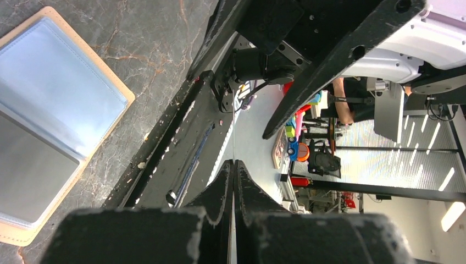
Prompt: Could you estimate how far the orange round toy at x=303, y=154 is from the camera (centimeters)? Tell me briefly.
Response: Estimated at 89.9 cm.

